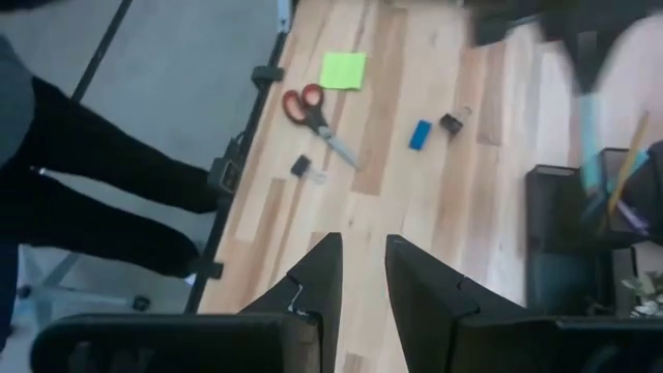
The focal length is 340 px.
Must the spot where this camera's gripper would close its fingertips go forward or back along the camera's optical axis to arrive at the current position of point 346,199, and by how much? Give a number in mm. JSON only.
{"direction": "forward", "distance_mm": 418}

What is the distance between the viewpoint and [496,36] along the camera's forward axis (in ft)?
0.954

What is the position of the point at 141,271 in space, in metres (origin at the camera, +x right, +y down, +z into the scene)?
(-0.825, 0.363, 1.443)

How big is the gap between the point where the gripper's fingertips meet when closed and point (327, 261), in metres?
0.029

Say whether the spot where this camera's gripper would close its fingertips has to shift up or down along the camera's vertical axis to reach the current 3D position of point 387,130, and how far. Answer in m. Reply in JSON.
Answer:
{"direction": "up", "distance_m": 0.114}

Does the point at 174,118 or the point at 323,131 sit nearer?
the point at 323,131

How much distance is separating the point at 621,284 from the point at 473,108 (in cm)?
31.3

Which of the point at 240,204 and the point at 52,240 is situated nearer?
the point at 240,204

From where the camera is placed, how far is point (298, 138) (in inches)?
22.55

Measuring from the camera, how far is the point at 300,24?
0.650 meters

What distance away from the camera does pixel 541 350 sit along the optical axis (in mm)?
39

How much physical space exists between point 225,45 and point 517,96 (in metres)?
1.608

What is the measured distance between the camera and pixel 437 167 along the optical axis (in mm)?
523

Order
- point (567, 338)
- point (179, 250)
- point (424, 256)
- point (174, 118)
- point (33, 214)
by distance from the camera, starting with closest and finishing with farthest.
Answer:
point (567, 338)
point (424, 256)
point (33, 214)
point (179, 250)
point (174, 118)

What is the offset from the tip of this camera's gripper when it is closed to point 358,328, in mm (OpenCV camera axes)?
(27, 177, 357)

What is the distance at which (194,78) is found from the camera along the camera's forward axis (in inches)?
67.68

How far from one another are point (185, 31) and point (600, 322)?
2.160 metres

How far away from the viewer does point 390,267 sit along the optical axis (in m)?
0.098

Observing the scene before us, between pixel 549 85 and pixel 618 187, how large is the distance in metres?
0.223

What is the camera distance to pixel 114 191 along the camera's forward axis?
1.591 m

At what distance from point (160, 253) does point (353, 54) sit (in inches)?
36.40

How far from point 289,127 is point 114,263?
4.382 feet

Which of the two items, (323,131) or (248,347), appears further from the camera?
(323,131)

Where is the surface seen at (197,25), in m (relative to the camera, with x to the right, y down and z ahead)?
(-0.740, -0.894, 1.832)

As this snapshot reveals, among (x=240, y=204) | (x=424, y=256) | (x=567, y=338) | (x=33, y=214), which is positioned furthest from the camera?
(x=33, y=214)

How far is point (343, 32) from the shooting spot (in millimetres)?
630

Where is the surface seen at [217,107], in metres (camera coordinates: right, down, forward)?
(-0.563, -0.396, 1.641)
